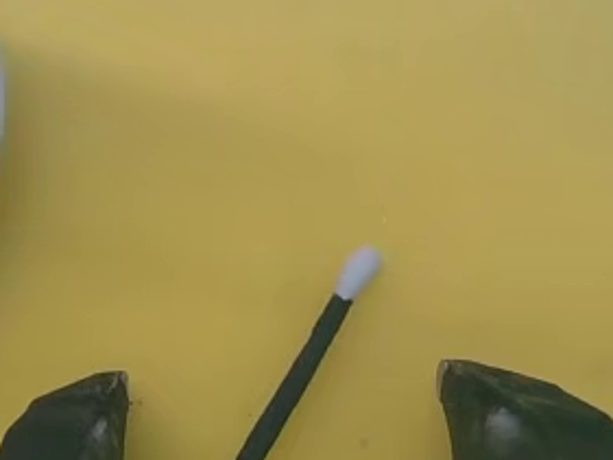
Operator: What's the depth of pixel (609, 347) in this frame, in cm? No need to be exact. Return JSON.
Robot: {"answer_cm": 13}
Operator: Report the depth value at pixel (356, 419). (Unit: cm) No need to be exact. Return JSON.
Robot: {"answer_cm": 11}
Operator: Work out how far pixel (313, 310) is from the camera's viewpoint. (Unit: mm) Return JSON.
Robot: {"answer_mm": 124}
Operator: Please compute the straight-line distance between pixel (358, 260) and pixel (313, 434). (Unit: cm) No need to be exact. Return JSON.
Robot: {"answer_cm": 3}
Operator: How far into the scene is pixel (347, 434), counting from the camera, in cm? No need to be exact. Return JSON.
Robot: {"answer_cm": 11}
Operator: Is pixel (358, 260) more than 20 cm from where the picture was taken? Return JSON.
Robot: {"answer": false}
